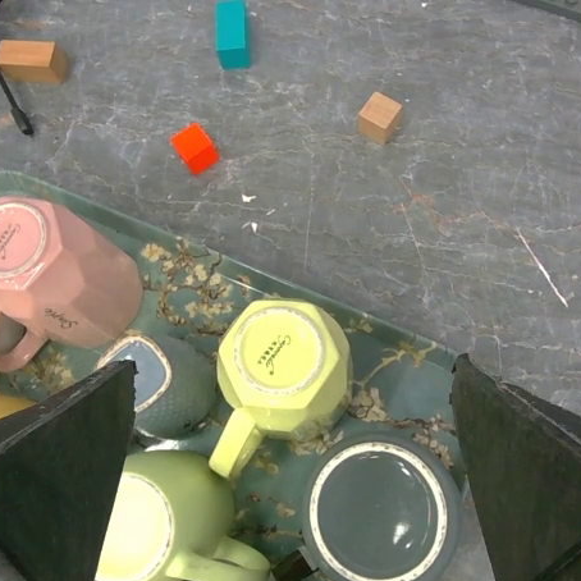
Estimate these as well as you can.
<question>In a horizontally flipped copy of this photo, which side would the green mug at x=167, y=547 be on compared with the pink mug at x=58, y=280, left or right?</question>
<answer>left</answer>
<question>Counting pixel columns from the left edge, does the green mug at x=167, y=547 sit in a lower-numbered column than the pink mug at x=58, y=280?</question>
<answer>no</answer>
